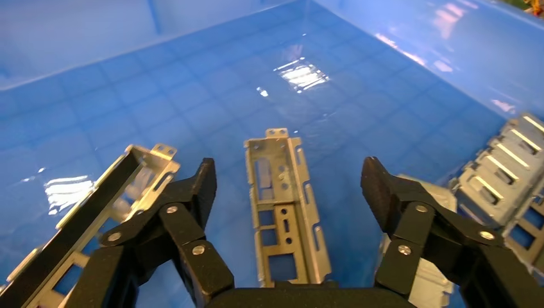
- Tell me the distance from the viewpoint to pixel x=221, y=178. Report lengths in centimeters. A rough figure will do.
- 18 centimeters
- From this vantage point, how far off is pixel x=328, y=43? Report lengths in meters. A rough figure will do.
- 0.29 meters
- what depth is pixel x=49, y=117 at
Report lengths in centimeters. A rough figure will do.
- 20 centimeters
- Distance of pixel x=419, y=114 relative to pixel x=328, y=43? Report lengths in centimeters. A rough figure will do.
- 12 centimeters
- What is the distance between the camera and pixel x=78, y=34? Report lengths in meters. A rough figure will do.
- 0.22 meters
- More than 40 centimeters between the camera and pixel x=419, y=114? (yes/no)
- no
